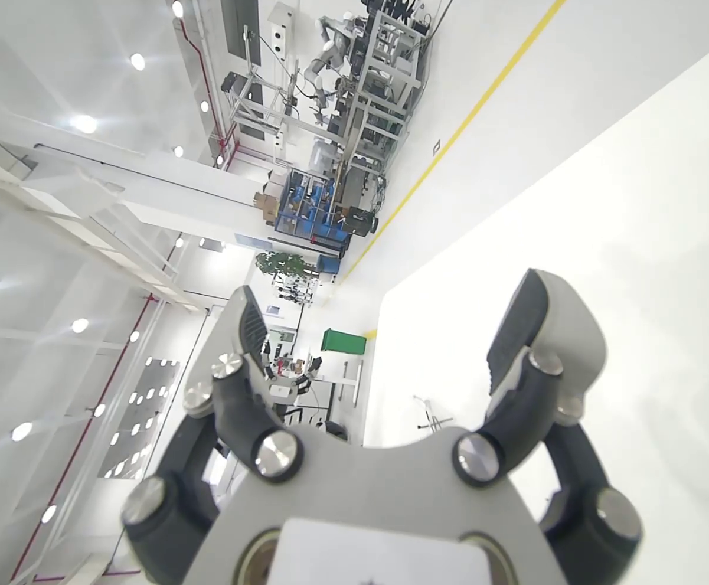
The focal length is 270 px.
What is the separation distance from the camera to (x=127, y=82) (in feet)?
14.276

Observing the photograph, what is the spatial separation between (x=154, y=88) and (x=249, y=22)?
2136 mm

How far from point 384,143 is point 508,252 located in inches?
172.72

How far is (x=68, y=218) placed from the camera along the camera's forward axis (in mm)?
4579

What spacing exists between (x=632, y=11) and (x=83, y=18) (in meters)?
5.714

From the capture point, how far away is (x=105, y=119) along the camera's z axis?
4.309m

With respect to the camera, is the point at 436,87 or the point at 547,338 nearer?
the point at 547,338

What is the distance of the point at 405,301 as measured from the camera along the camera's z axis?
2.229 feet

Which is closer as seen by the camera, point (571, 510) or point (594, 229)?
point (571, 510)

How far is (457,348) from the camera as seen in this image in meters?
0.423

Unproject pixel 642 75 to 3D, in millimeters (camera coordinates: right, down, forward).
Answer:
(1010, -757, 754)

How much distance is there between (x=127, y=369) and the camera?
6.642 meters

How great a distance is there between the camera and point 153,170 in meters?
4.929

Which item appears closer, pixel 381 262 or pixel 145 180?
pixel 381 262

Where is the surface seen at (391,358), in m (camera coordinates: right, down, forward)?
(0.099, 0.166, 0.686)

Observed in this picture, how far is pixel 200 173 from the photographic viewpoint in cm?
511.1

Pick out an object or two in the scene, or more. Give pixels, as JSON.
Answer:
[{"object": "zip ties", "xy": [431, 418]}]

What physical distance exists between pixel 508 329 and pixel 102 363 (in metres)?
8.231
